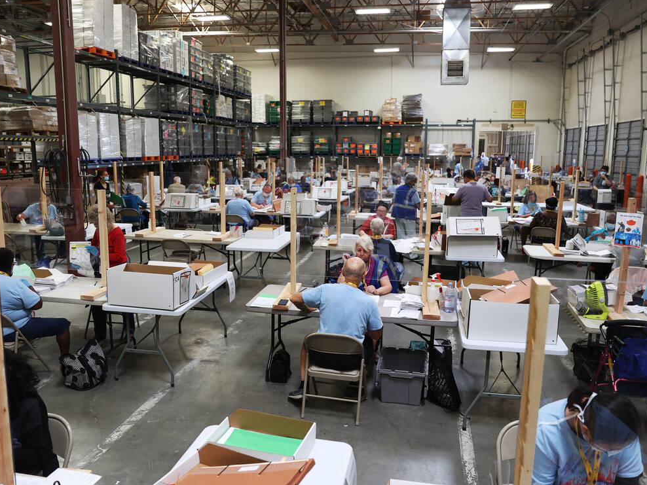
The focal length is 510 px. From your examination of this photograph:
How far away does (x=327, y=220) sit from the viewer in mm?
12674

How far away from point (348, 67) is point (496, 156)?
7.49 metres

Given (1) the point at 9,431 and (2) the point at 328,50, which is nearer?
(1) the point at 9,431

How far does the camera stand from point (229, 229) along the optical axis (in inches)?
362

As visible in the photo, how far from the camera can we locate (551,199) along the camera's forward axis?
29.4 feet

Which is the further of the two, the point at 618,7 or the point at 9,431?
the point at 618,7

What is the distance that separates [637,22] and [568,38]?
465cm

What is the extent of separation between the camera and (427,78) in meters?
22.5

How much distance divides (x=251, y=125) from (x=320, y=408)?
1818 cm

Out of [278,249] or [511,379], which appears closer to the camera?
[511,379]

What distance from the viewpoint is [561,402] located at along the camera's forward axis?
2.25m

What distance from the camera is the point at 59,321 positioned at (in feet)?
16.5

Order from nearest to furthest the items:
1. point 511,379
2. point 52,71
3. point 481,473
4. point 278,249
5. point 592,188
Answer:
point 481,473 < point 511,379 < point 278,249 < point 592,188 < point 52,71

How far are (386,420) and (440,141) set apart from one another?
20099 millimetres

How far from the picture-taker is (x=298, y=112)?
2241cm

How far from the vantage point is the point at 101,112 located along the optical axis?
1086cm

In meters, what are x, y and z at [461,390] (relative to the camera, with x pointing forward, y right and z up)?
(4.92, 1.31, -1.41)

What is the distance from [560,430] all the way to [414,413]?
256 cm

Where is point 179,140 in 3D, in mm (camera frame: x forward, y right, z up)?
(14516, -4105, 2900)

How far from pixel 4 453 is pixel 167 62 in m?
13.3

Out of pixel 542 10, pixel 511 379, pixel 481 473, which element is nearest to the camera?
pixel 481 473

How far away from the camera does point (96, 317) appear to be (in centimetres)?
577

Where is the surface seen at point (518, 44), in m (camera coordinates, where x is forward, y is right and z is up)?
(21.21, 7.92, 8.05)
